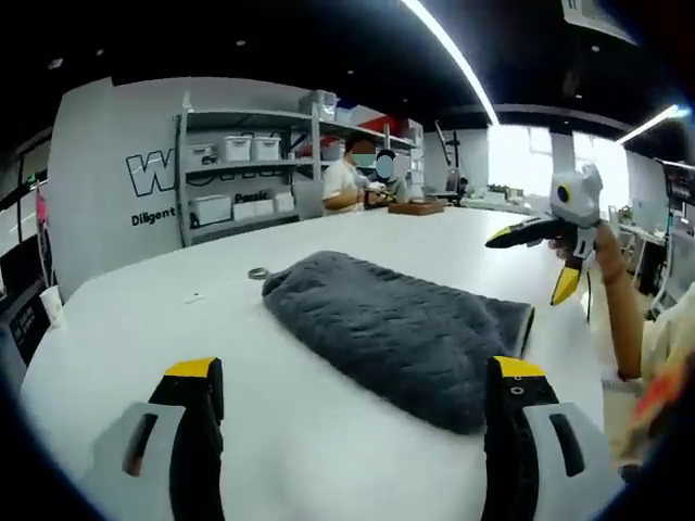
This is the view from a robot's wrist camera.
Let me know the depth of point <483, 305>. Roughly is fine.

~242 mm

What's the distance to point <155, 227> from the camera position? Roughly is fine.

~1752 mm

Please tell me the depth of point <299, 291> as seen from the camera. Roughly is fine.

~300 mm

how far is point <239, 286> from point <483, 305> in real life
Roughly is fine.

~405 mm

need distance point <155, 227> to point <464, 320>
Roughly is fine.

~2702 mm

